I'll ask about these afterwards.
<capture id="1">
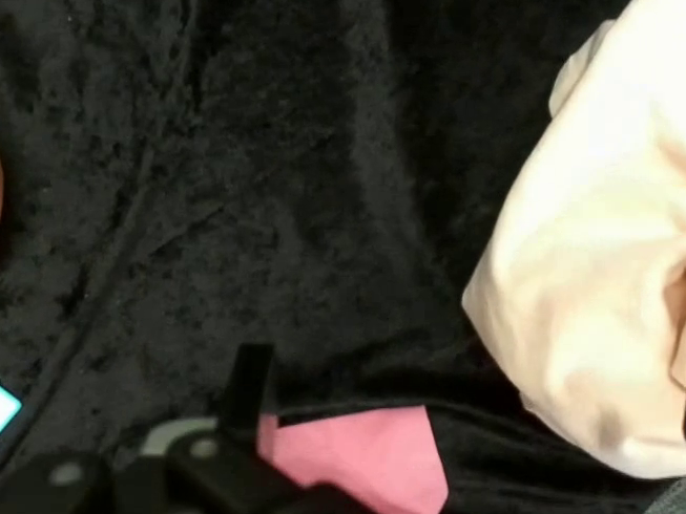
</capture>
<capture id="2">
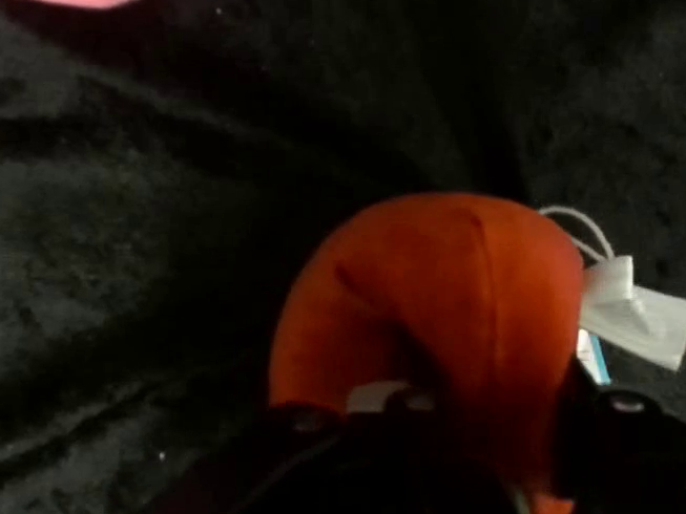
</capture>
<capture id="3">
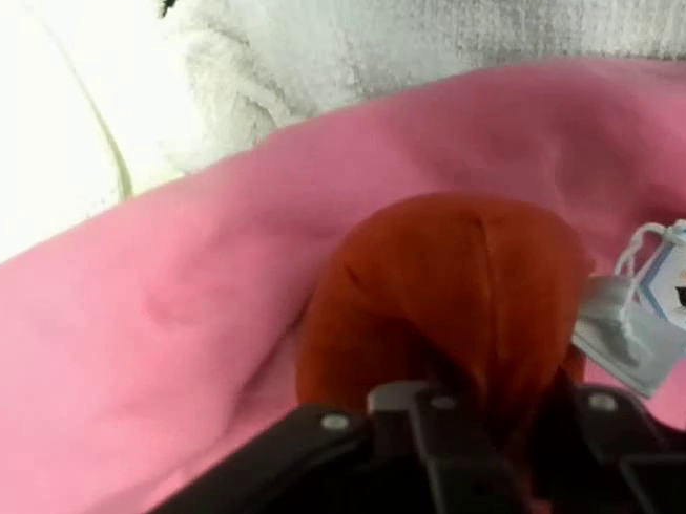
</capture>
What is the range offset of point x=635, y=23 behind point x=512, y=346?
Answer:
97 millimetres
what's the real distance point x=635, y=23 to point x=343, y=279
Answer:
142 millimetres
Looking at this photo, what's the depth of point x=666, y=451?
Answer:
110 millimetres
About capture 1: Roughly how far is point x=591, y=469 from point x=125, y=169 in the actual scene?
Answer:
251 millimetres
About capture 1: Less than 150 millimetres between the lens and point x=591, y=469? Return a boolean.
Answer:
false
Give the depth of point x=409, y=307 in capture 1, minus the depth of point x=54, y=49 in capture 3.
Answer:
97 millimetres
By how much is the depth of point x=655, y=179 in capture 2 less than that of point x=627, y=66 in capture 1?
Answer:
84 millimetres
